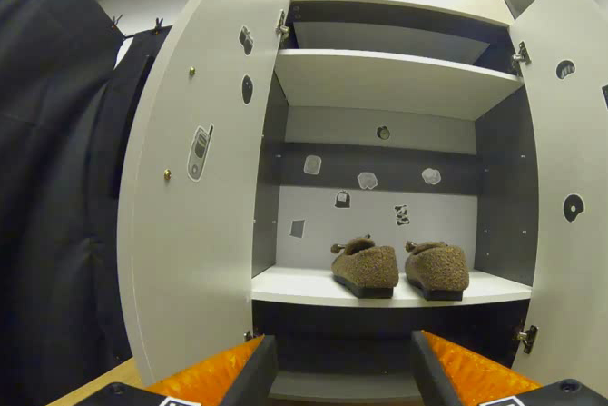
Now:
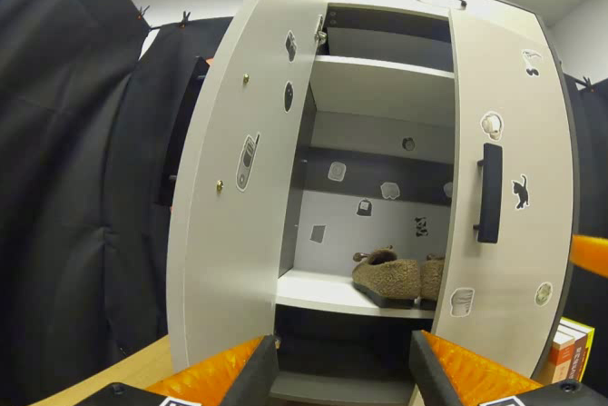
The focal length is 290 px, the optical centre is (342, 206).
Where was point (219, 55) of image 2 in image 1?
[162, 51]
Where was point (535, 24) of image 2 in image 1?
[503, 4]
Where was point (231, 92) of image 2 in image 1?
[176, 84]
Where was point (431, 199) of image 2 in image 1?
[410, 187]
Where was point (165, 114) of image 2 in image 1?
hidden
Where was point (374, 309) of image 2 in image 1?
[352, 300]
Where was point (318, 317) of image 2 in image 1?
[302, 312]
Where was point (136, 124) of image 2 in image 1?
[115, 133]
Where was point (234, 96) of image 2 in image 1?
[180, 88]
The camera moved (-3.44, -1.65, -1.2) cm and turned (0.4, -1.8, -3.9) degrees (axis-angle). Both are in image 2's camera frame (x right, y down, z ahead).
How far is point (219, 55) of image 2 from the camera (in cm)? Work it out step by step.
Match in image 1: (162, 51)
Lens distortion: too large to triangulate
Depth by eye ≈ 19.6 cm
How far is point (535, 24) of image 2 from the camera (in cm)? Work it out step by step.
Match in image 1: (503, 4)
Lens distortion: too large to triangulate
Depth by eye ≈ 49.4 cm
